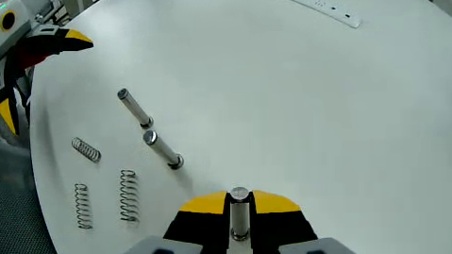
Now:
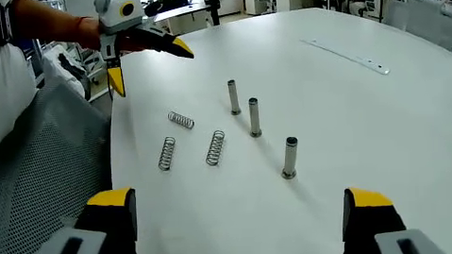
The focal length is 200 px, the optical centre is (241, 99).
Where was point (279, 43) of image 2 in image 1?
out of view
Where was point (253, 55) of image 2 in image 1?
[174, 14]
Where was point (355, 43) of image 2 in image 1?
out of view
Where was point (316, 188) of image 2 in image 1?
hidden
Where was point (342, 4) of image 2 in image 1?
out of view
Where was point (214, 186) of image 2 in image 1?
hidden
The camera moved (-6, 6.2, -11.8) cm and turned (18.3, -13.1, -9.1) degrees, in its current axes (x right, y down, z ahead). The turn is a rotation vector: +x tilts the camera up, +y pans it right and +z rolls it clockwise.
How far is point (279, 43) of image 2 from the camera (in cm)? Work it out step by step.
Match in image 1: out of view, so can't triangulate
Depth ≈ 59.2 cm
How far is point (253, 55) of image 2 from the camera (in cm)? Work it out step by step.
Match in image 1: (174, 14)
Lens distortion: too large to triangulate
Depth ≈ 53.4 cm
